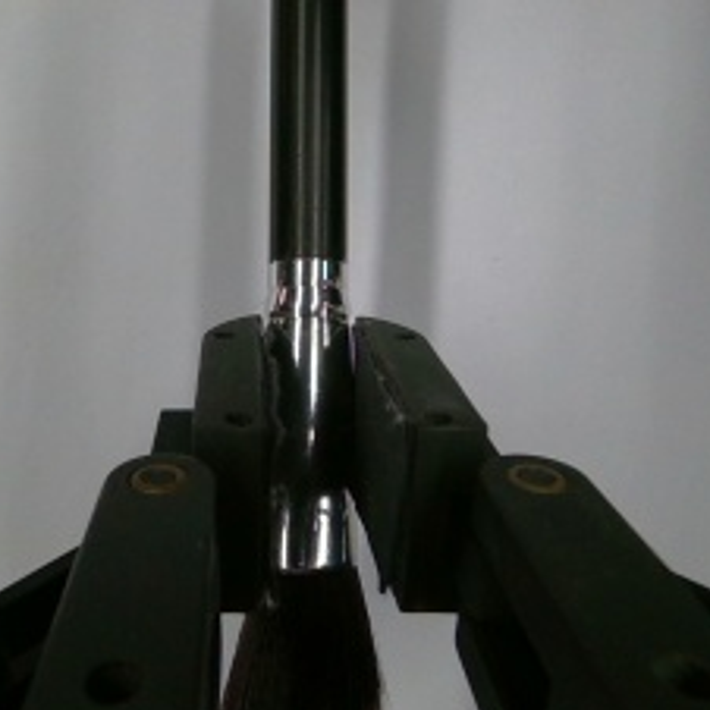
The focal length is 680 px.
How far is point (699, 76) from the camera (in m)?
0.15
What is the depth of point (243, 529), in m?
0.07
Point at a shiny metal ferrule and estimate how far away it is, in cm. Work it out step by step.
Location: (306, 337)
Edge pixels: (306, 258), (315, 566)
Size in the image = sqrt((315 - 306)^2 + (566 - 258)^2) = 308 px
Physical size ≈ 4.0 cm
Depth = focal length * physical size / size in the image = 680 * 4.0 / 308 = 8.8 cm
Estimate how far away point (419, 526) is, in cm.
7.4
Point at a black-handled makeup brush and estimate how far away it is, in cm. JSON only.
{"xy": [303, 695], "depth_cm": 8.4}
